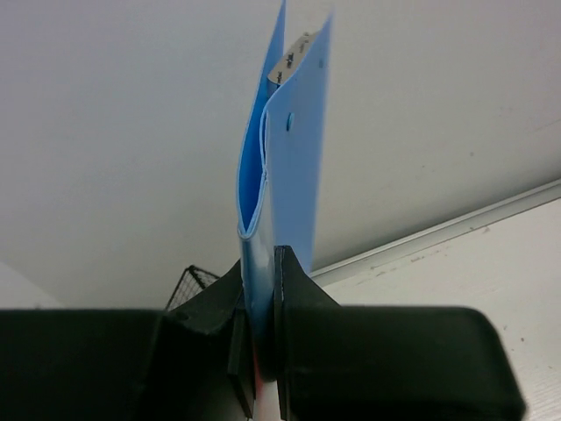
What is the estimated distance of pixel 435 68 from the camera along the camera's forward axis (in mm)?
478

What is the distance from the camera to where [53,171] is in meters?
0.419

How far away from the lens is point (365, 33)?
41.6cm

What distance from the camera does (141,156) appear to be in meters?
0.440

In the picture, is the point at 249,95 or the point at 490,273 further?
the point at 490,273

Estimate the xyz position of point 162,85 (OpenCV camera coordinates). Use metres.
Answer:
(-0.137, -0.147, 0.387)

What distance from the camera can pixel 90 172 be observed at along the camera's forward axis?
1.424 feet

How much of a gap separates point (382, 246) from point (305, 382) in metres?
0.713

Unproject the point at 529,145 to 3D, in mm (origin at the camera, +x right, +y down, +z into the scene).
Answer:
(474, -135, 652)

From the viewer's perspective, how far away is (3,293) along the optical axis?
46.9 cm

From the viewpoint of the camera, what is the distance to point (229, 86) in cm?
41.1

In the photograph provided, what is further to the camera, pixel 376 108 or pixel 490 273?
pixel 490 273

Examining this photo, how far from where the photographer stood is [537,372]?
19.70 inches

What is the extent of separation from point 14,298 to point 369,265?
1.925ft

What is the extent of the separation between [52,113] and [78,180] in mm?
92

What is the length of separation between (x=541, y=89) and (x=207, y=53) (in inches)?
21.61

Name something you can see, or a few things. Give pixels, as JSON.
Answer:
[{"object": "blue folder", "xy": [294, 158]}]

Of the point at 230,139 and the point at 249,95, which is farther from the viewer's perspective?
the point at 230,139
